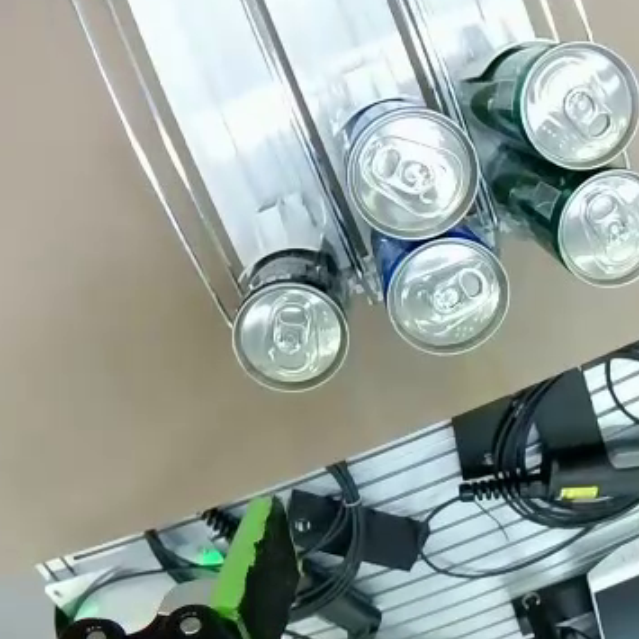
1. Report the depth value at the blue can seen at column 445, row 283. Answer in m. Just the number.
0.264
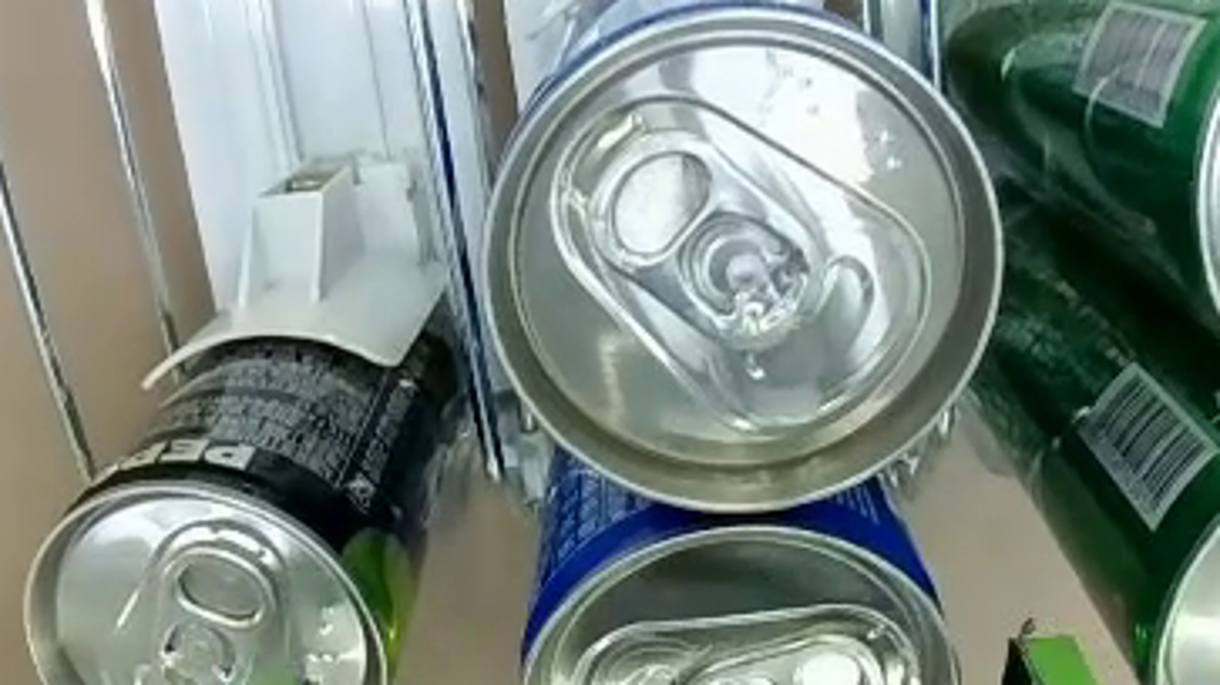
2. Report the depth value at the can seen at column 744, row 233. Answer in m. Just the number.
0.116
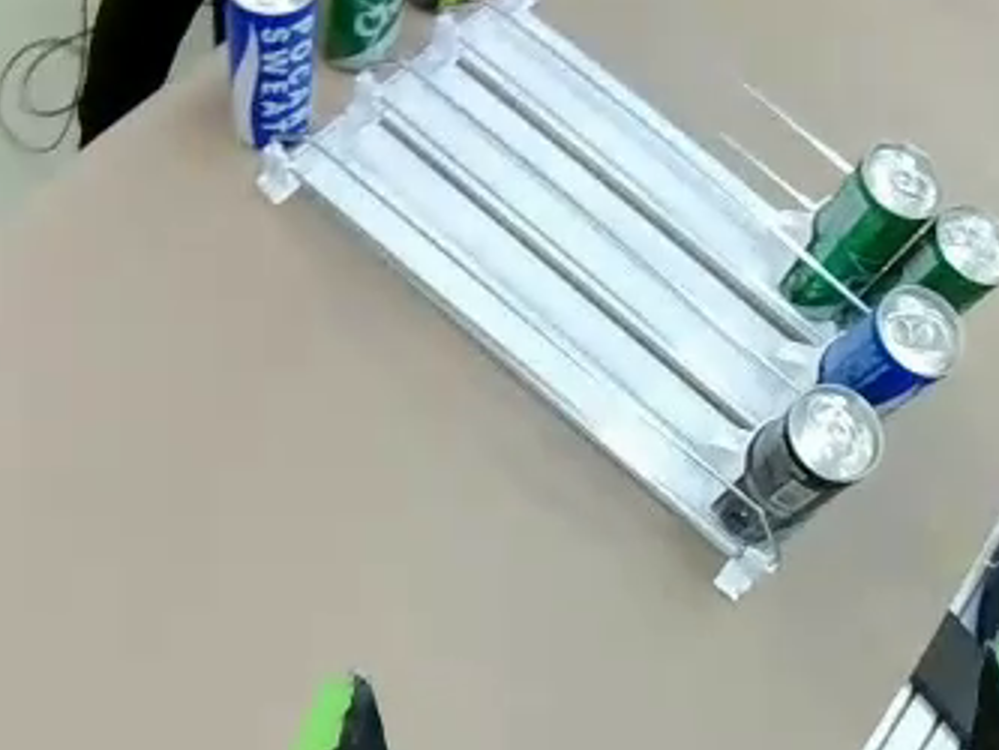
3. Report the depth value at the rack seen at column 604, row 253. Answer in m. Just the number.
0.673
